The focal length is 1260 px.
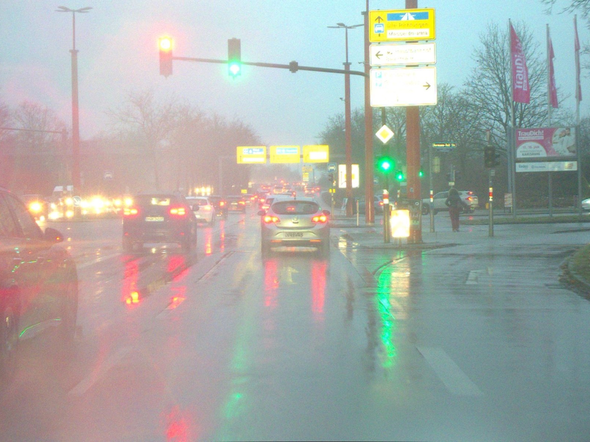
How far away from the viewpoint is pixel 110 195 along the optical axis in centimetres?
7192

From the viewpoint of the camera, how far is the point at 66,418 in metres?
8.80

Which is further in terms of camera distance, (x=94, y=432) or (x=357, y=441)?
(x=357, y=441)

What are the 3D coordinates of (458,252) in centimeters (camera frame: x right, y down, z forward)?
(467, 91, 3608)

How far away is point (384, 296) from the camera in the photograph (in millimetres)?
36192

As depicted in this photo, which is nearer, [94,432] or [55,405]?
[94,432]

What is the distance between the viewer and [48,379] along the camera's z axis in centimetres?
1009

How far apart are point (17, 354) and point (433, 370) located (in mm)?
29968

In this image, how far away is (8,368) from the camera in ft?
29.2

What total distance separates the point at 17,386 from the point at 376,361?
1088 inches

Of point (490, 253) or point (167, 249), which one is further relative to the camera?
point (490, 253)

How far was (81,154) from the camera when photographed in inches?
2818

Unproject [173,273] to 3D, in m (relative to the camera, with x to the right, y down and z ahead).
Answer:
(-3.22, 1.37, 33.59)

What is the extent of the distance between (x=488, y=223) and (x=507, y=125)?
2954mm

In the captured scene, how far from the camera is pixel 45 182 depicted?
234 ft

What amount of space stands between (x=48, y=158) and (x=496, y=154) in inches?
1538

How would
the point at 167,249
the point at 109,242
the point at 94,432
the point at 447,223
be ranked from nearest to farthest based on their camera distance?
the point at 94,432 < the point at 167,249 < the point at 447,223 < the point at 109,242

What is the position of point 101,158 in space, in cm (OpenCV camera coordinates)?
(-1093, -351, 7163)

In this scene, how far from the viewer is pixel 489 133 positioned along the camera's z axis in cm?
3763

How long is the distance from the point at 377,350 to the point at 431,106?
328 inches

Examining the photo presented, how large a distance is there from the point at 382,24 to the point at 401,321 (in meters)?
8.94

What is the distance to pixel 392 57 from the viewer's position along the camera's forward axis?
3790 centimetres

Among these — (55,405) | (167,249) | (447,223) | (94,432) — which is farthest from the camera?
(447,223)
